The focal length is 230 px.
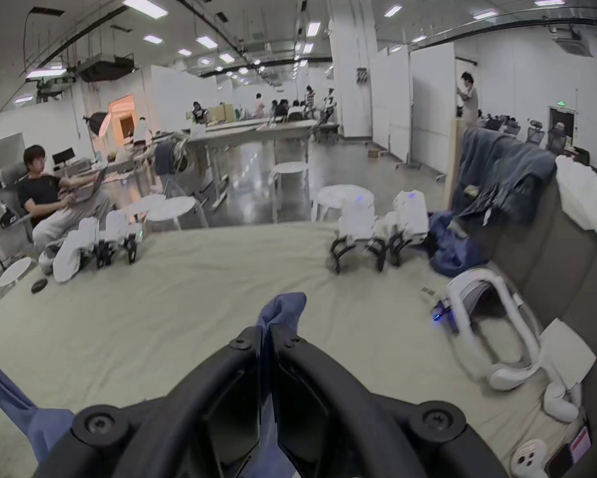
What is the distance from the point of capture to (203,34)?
472.0 centimetres

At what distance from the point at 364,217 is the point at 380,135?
4439 millimetres

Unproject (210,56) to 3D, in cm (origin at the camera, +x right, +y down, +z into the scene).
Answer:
(-259.2, -569.8, 542.6)

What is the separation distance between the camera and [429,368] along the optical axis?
368mm

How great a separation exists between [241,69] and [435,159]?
19.808 feet

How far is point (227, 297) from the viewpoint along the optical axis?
0.575 meters

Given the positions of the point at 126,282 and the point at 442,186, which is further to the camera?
the point at 442,186

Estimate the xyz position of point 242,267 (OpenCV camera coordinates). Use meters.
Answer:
(-0.167, 0.086, 0.684)

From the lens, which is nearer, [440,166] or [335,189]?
[335,189]

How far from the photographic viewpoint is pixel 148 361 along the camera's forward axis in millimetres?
390

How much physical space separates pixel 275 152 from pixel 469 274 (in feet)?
15.451

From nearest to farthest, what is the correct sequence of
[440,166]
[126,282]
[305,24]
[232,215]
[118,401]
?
1. [118,401]
2. [126,282]
3. [232,215]
4. [440,166]
5. [305,24]

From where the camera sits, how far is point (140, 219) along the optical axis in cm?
124.7

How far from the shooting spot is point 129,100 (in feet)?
15.661

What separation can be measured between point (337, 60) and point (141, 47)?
575.7cm

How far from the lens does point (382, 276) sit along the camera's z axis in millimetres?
619

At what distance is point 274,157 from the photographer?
4361mm
